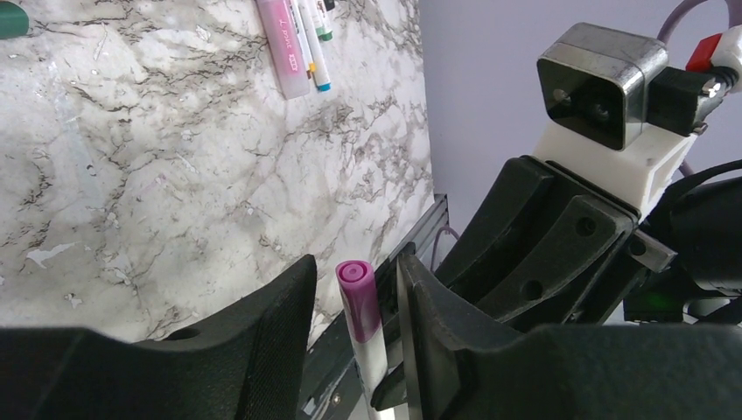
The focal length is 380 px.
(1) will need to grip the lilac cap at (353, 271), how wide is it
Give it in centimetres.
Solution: About 1.1 cm.
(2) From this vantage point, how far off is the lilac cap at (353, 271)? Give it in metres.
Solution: About 0.123 m.
